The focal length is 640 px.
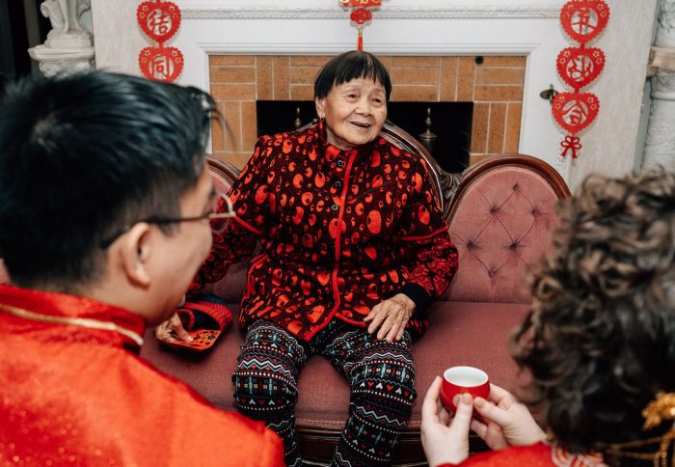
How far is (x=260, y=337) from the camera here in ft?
5.60

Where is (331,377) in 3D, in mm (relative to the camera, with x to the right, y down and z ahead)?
(-17, 381, 1703)

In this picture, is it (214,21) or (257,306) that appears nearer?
(257,306)

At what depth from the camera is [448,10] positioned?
345 cm

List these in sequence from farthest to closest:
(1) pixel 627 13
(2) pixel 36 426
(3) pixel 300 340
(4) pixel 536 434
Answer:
(1) pixel 627 13, (3) pixel 300 340, (4) pixel 536 434, (2) pixel 36 426

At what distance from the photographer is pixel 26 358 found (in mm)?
775

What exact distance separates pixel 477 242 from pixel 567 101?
169 centimetres

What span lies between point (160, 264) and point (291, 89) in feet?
9.62

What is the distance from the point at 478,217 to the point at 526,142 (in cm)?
163

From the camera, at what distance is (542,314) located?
79 centimetres

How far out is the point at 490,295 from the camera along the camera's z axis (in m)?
2.19

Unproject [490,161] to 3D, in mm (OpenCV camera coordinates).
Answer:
(527, -248, 2223)

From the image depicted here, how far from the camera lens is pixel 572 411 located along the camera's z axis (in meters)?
0.75

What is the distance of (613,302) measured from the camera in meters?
0.70

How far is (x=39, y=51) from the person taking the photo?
3443 mm

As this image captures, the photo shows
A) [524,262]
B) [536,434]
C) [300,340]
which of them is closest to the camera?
[536,434]

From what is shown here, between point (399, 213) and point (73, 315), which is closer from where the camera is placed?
point (73, 315)

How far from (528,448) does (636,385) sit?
24 cm

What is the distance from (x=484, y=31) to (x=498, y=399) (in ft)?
8.92

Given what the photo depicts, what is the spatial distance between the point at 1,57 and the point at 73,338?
4.62 meters

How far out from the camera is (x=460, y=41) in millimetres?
3510

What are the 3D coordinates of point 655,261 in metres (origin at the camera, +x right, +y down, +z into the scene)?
(0.33, 0.03, 0.67)

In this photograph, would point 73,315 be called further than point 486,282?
No
